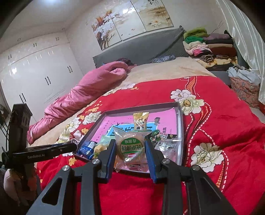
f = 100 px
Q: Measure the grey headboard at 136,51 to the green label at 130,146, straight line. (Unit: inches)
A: 84.6
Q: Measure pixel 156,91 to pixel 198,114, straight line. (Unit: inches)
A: 10.8
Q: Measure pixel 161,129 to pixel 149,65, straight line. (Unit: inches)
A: 59.4
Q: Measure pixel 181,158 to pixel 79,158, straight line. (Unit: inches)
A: 10.4
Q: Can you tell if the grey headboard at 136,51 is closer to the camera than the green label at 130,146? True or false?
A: false
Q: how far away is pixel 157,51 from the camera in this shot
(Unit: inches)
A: 63.7
